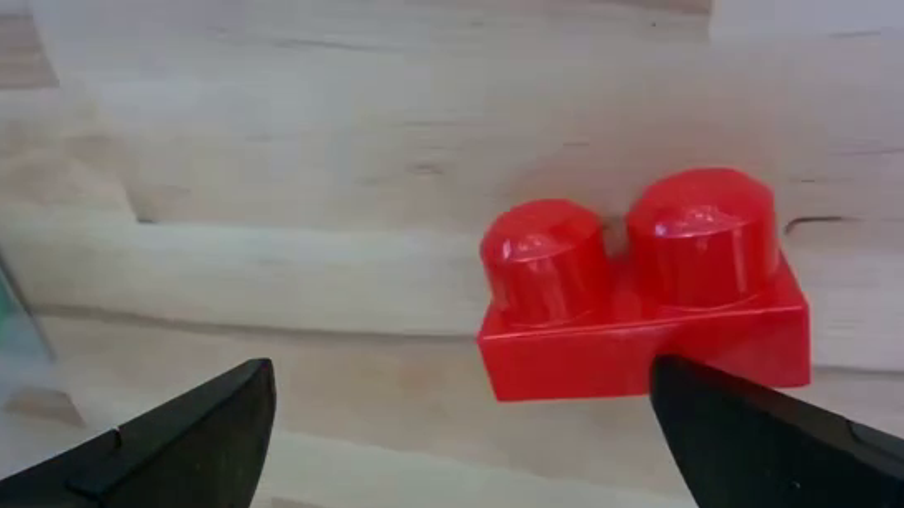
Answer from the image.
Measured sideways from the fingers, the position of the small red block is three centimetres right.
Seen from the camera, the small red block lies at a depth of twelve centimetres.
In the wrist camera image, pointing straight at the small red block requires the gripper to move up.
